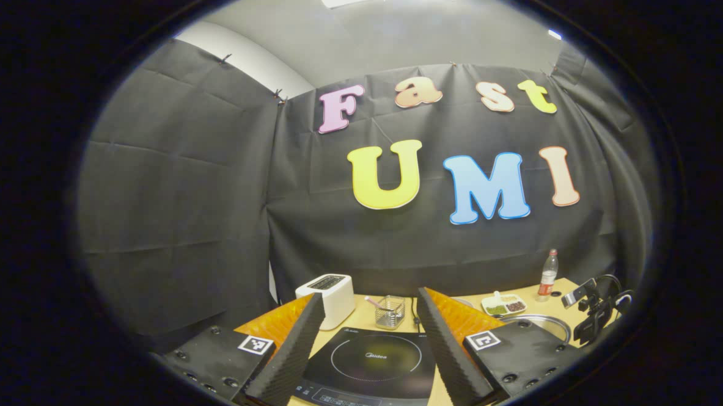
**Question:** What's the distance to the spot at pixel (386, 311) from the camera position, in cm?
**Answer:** 54 centimeters.

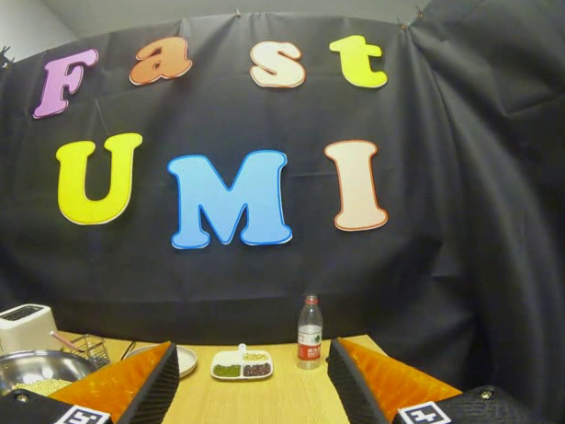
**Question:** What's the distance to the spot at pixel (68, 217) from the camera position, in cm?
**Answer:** 78 centimeters.

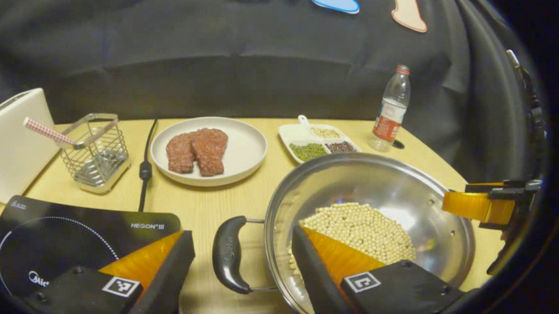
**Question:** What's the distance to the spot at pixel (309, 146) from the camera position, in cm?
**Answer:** 41 centimeters.

